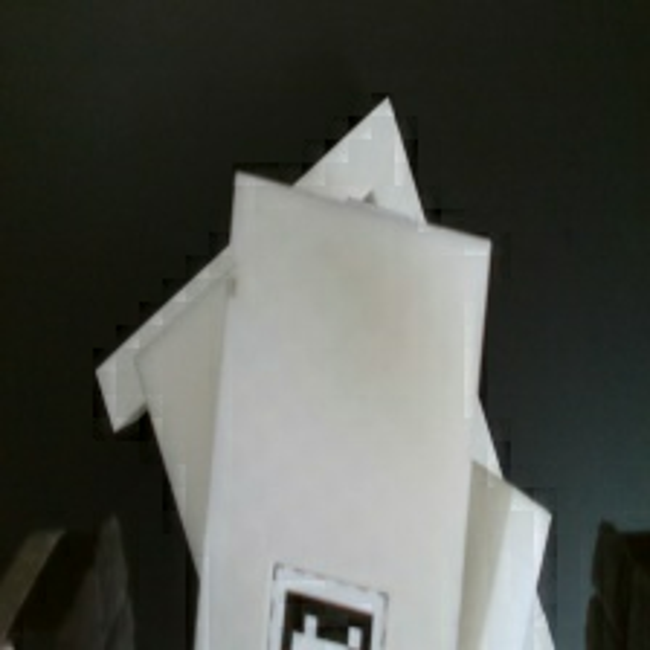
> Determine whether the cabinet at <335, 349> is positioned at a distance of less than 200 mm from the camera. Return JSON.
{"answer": true}
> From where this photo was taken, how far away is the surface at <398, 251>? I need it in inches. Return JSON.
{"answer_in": 3.7}
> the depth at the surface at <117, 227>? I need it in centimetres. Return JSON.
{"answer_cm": 26.2}
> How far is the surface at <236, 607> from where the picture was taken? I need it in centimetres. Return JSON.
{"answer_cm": 10.1}
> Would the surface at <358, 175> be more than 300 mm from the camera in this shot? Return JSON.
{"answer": false}
